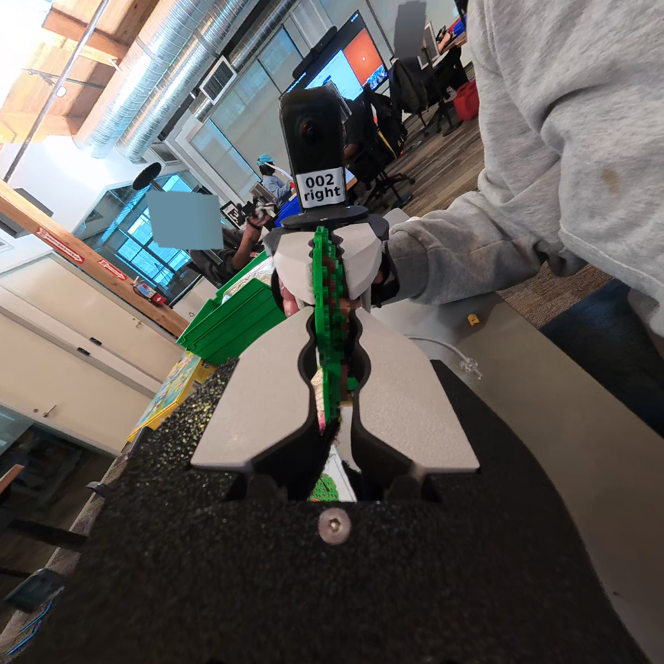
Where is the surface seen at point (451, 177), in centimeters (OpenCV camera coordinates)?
(108.6, -141.1, 254.0)

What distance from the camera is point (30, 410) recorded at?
3.042 metres

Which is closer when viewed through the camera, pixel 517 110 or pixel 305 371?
pixel 305 371

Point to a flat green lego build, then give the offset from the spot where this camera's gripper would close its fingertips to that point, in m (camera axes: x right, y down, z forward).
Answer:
(329, 345), offset (-0.002, 0.015, -0.030)

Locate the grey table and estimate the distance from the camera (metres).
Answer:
(538, 395), 0.201 metres

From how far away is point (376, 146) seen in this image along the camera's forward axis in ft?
9.063

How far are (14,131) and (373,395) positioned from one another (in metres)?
5.374

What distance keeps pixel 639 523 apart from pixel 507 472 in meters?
0.146

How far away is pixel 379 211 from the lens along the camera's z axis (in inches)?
123.14

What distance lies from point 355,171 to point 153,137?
13.032 feet

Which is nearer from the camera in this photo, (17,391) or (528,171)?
(528,171)

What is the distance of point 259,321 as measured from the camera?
61.9 centimetres

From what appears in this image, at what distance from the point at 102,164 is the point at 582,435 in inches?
230.04

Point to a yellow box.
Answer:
[168, 392]

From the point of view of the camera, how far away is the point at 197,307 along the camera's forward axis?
4.564 m

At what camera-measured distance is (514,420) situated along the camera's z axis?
0.201 metres

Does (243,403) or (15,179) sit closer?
(243,403)

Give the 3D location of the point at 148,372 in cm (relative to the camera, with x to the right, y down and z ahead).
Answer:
(-286.7, 63.4, 434.5)

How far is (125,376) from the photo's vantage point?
396.9cm

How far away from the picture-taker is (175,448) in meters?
0.066
